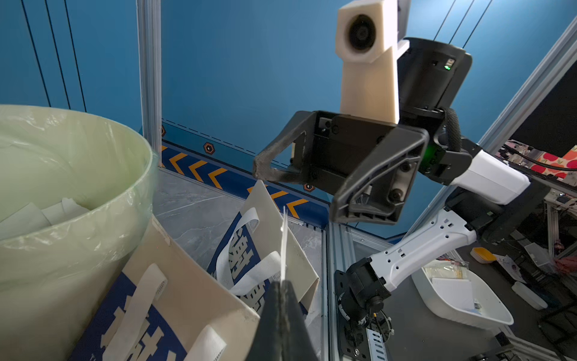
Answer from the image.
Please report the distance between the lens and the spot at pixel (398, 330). 20.3 in
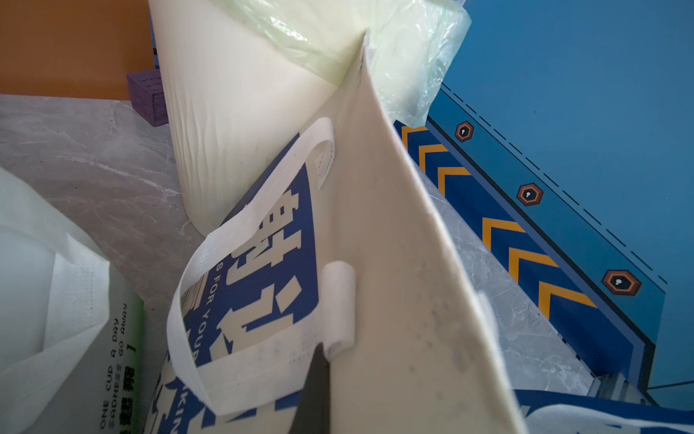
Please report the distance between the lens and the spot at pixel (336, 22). 5.2 in
